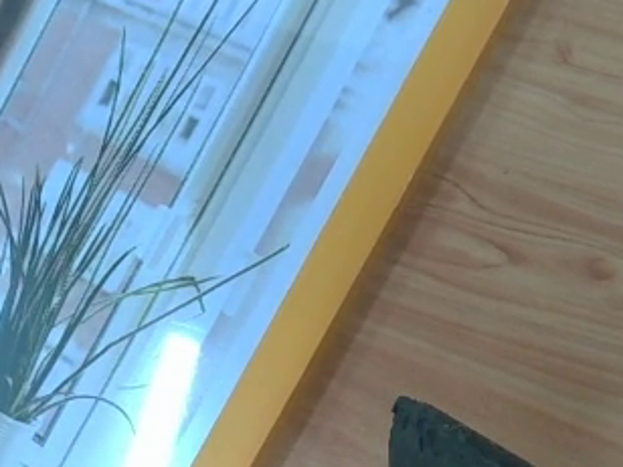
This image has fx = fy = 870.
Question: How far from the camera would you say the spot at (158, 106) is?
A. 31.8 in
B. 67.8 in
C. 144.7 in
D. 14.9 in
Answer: D

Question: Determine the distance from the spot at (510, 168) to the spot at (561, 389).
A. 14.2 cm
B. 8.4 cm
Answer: B

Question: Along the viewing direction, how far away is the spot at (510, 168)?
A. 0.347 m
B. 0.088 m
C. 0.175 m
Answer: A

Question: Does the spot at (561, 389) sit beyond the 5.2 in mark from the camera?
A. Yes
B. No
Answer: A

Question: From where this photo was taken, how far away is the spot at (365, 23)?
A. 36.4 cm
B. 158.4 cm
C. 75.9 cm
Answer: A

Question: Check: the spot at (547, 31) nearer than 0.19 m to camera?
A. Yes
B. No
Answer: B

